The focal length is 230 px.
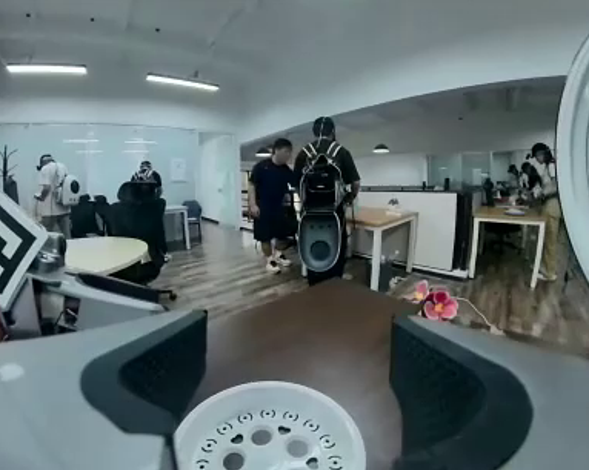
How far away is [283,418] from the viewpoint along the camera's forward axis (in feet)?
0.977

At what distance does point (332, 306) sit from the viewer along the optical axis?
62.7 centimetres

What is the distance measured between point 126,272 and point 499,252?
453.5cm

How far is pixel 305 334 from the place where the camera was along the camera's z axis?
51.7 cm

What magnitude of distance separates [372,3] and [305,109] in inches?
75.45

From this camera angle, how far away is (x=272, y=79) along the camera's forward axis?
3.941 m

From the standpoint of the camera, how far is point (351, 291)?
2.323 feet

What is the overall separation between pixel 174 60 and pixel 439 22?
4.484 m

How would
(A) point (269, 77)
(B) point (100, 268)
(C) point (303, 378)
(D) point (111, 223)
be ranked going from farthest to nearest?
(A) point (269, 77)
(D) point (111, 223)
(B) point (100, 268)
(C) point (303, 378)

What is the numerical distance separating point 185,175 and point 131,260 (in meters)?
4.265

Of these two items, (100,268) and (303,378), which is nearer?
(303,378)

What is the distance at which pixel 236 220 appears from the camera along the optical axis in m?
5.587

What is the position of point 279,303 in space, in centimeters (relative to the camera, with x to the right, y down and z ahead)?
(-4.3, 19.4, 65.9)

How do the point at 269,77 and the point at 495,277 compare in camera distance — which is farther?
the point at 269,77

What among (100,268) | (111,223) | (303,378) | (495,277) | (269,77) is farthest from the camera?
(269,77)

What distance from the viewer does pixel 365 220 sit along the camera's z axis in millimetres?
2051

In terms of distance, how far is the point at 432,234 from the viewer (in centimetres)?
240.1

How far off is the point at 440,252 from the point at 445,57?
219.4cm

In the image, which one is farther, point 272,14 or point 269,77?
point 269,77

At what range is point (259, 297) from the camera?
2.272 meters

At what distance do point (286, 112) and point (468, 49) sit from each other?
118.27 inches

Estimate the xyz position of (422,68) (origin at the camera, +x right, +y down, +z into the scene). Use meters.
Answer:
(1.497, -1.886, 2.093)

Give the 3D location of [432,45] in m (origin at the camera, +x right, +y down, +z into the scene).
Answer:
(1.605, -2.112, 1.912)
